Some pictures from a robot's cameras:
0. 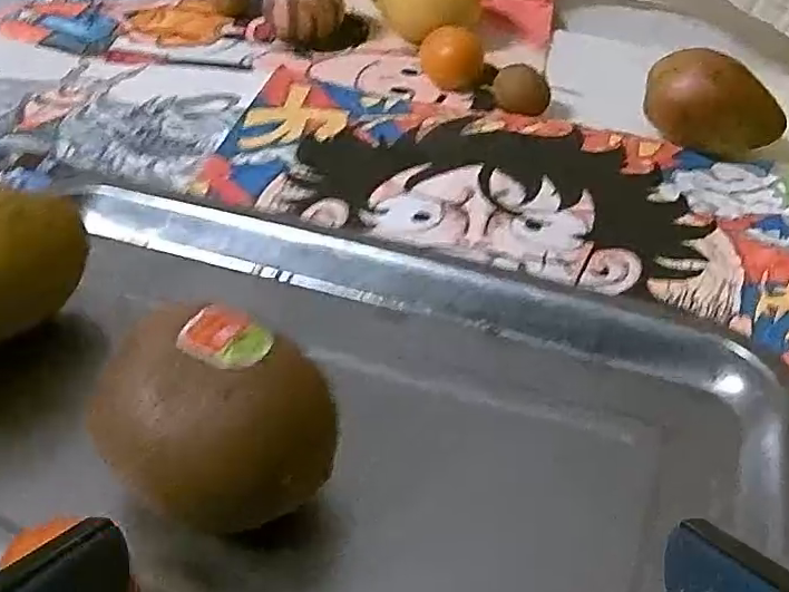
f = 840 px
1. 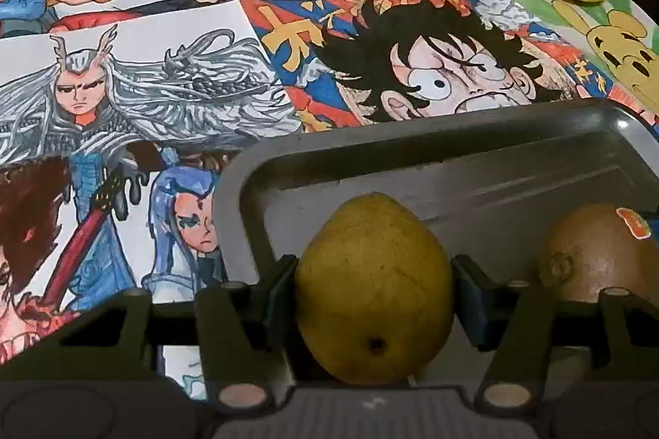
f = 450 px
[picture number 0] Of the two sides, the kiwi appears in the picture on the left.
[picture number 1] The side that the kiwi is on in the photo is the right.
